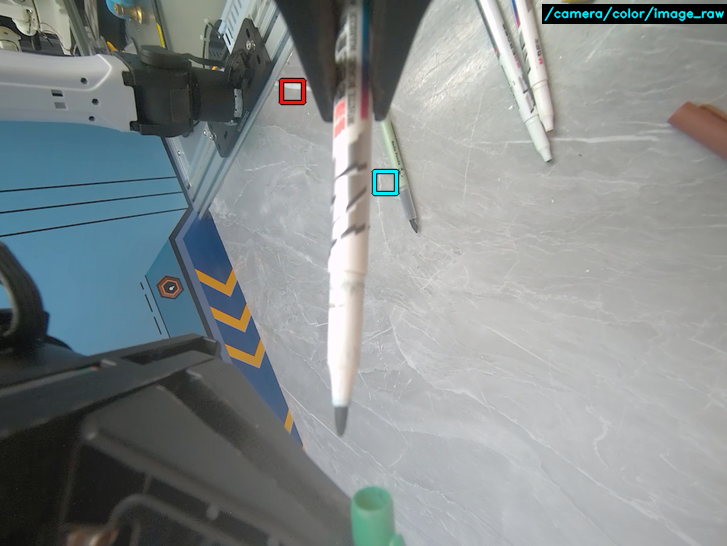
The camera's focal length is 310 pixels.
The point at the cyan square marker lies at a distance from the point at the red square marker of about 17.4 centimeters.
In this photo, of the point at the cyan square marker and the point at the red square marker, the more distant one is the point at the red square marker.
